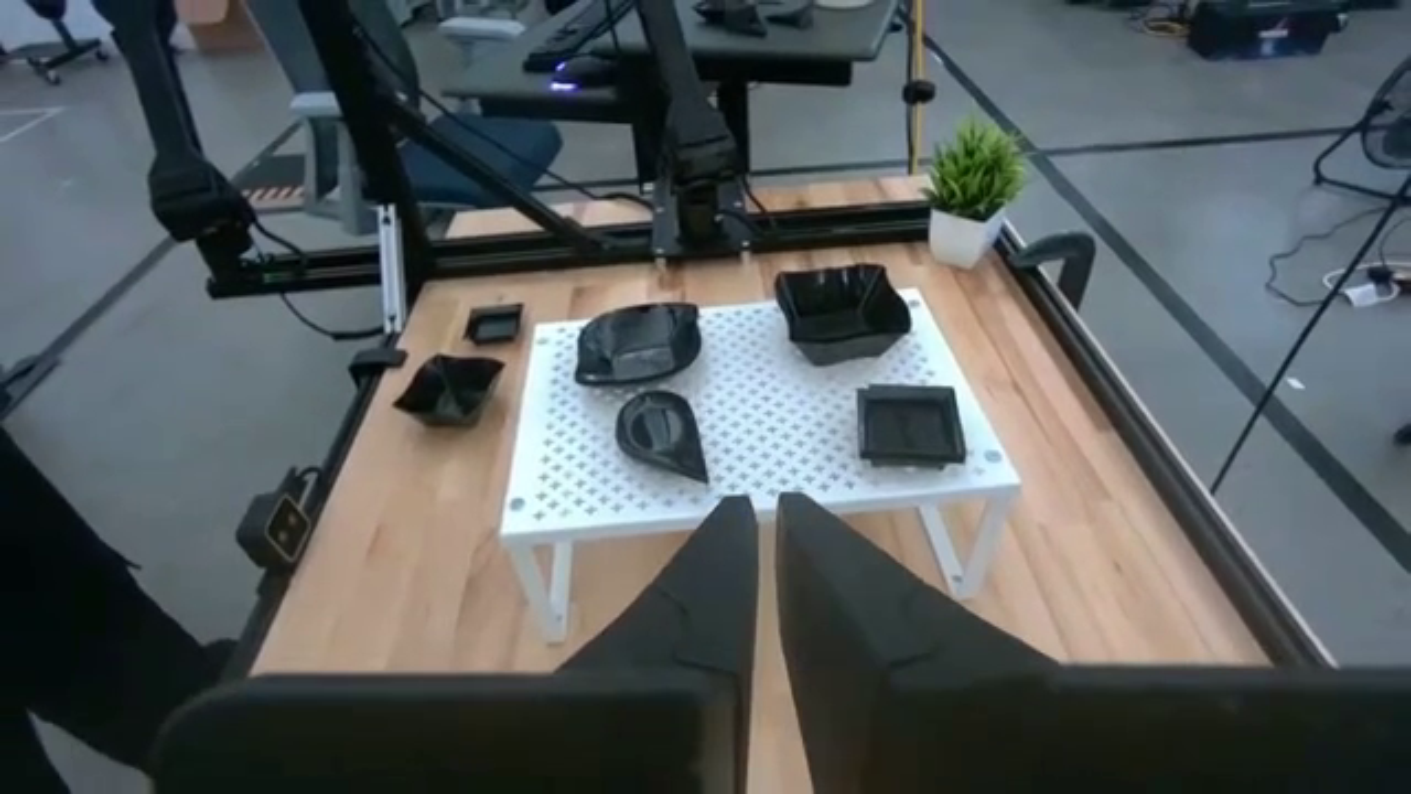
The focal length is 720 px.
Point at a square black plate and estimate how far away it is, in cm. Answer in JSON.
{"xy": [909, 415], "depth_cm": 45.9}
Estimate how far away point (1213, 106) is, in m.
3.25
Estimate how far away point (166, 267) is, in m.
2.62
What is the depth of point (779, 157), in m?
3.10
